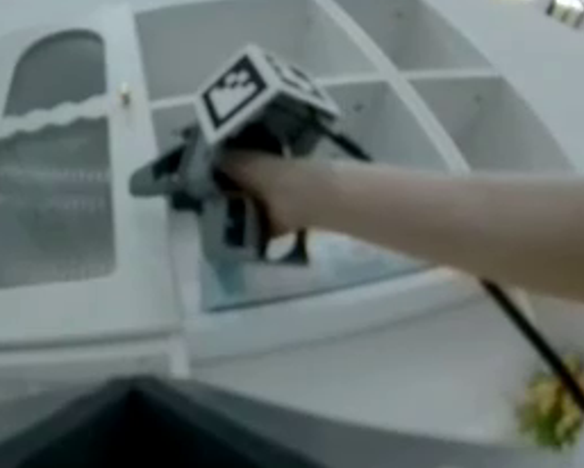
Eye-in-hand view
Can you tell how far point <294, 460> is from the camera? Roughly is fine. roughly 0.06 metres
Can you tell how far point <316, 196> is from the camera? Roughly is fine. roughly 0.25 metres
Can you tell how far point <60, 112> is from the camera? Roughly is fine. roughly 0.39 metres
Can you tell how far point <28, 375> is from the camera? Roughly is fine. roughly 0.31 metres
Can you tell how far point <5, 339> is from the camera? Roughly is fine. roughly 0.24 metres
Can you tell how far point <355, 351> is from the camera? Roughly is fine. roughly 0.60 metres
